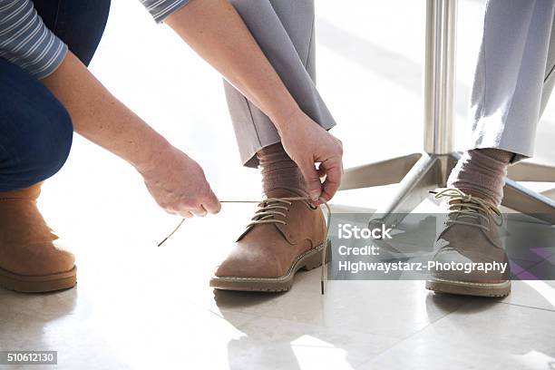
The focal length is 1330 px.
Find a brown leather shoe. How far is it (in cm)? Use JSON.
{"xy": [274, 246], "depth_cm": 175.8}
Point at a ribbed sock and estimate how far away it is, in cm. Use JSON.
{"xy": [481, 173], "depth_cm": 177.7}
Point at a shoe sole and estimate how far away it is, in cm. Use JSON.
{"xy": [274, 282], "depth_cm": 172.6}
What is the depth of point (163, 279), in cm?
181.8
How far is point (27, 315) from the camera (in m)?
1.694
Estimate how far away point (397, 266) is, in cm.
181.1
